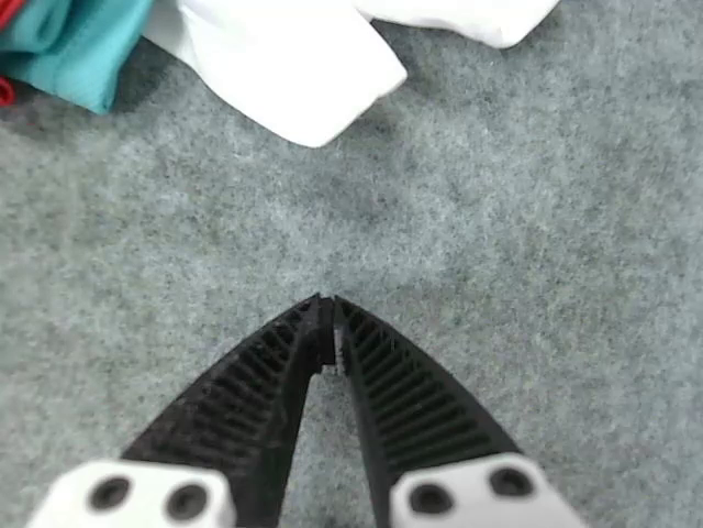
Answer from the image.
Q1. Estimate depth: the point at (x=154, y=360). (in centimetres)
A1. 13.3 centimetres.

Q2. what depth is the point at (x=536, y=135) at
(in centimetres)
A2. 14.4 centimetres.

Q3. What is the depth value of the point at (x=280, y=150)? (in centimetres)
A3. 13.6 centimetres.

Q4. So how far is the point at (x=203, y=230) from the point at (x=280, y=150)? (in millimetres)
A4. 30 millimetres.

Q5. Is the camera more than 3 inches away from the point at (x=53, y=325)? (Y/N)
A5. Y.

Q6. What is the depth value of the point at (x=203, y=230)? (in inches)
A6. 5.3 inches.

